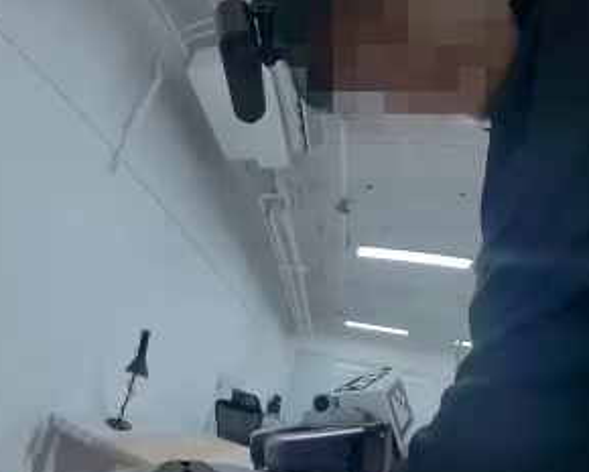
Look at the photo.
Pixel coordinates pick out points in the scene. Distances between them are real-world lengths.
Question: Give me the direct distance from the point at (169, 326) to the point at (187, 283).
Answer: 0.36 m

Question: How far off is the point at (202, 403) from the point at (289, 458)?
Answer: 2.65 m

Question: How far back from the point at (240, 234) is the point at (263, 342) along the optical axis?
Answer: 0.78 m

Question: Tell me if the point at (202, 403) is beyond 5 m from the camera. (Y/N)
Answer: N

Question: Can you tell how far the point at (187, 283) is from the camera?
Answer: 2.13 m

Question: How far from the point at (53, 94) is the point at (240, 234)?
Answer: 2.11 m

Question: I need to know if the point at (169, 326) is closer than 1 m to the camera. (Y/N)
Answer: N

